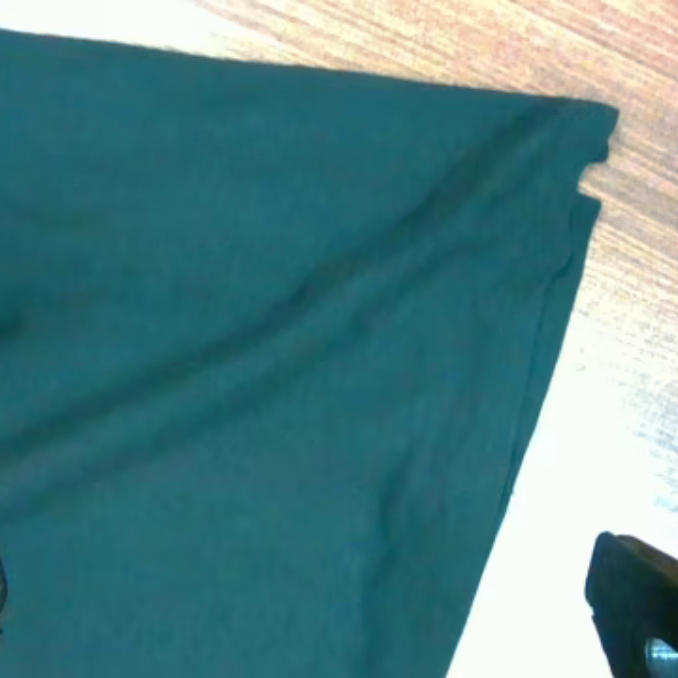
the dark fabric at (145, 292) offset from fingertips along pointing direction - 0.18 m
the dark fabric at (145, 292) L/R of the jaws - left
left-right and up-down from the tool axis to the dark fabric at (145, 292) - left 0.07 m; down 0.02 m
